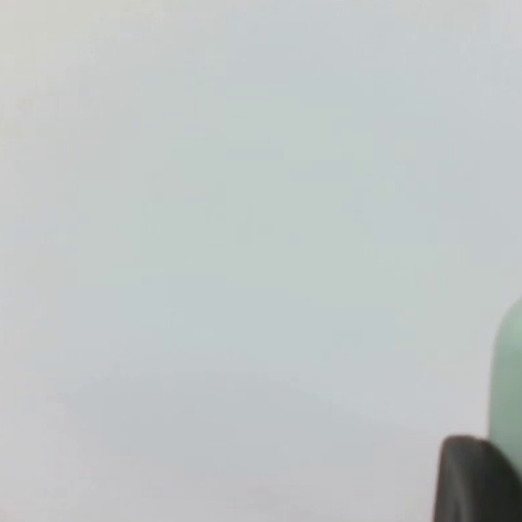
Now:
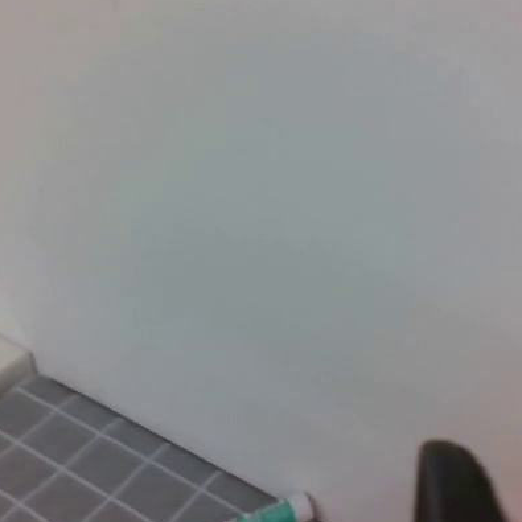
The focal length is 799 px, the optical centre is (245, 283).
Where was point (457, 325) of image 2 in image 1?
hidden
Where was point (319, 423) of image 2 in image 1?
out of view
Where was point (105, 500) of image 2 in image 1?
out of view
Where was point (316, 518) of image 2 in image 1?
out of view
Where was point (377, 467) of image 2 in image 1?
out of view
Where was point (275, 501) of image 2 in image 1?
out of view
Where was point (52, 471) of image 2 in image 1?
out of view
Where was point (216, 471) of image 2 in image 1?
out of view
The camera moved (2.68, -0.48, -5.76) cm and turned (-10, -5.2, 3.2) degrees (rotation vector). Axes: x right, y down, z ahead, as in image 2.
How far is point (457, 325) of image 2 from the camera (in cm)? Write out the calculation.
Same point in image 1: hidden, so can't triangulate
Estimated depth: about 36.3 cm
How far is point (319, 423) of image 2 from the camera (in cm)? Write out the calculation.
Same point in image 1: out of view, so can't triangulate
Estimated depth: about 45.6 cm
